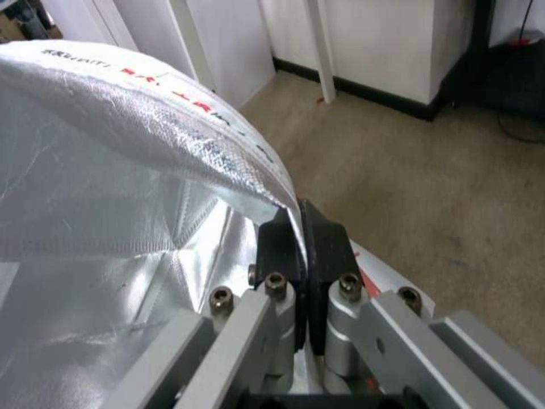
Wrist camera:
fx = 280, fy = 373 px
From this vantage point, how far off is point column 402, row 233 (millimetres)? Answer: 828
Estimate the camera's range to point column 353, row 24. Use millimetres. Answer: 1059
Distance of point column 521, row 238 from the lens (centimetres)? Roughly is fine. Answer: 71
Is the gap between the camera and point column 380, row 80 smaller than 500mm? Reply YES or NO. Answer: NO
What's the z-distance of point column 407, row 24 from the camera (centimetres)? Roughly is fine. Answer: 89
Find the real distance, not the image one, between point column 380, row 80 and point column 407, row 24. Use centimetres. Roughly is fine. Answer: 22
